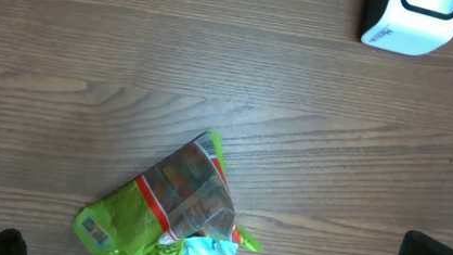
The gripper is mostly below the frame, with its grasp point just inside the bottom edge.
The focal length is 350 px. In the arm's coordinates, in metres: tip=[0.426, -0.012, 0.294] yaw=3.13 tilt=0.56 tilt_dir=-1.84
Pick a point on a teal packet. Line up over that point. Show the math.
Teal packet: pixel (208, 254)
Where the gripper would land: (162, 181)
Gap right in the picture ≈ 0.045 m
Gap up in the picture ≈ -0.069 m
Picture right, in the arm's axes = (cos(yaw), sin(yaw)) = (cos(3.13), sin(3.13)) = (-1.000, 0.012)
Picture up, in the arm's axes = (-sin(yaw), cos(yaw)) = (-0.012, -1.000)
Move = gap right * picture right + gap up * picture up = 0.045 * (-1.000, 0.012) + (-0.069) * (-0.012, -1.000) = (-0.044, 0.070) m
New position = tip + move = (0.426, -0.012) + (-0.044, 0.070) = (0.382, 0.058) m
Distance to move = sqrt((-0.044)^2 + 0.070^2) = 0.083 m
Lined up to begin with (within 0.02 m)? 0.083 >= 0.02, so no
